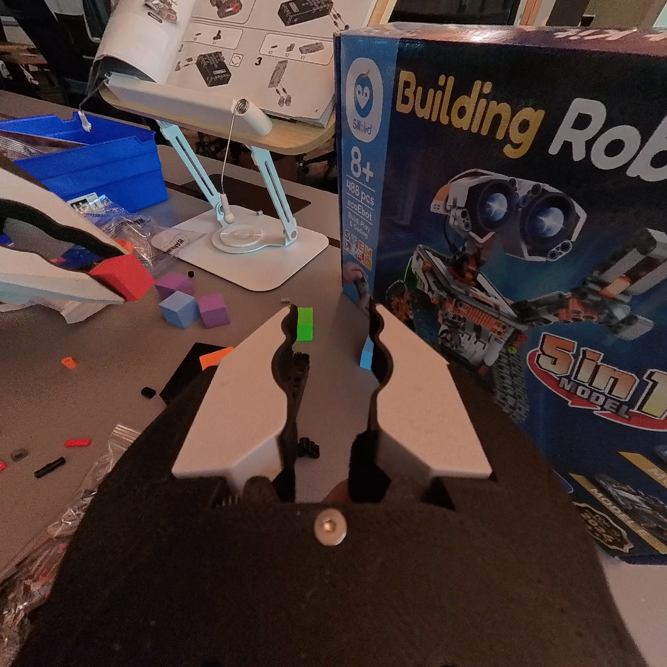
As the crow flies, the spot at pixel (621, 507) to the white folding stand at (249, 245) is 17 in.
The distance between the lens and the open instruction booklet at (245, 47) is 10 in.
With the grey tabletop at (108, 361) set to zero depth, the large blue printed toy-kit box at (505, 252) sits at -5 in.
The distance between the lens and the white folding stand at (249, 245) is 16 in.
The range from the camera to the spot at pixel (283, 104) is 9 in.
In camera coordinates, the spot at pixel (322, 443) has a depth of 9 in.
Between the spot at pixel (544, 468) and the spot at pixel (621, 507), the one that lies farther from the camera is the spot at pixel (621, 507).
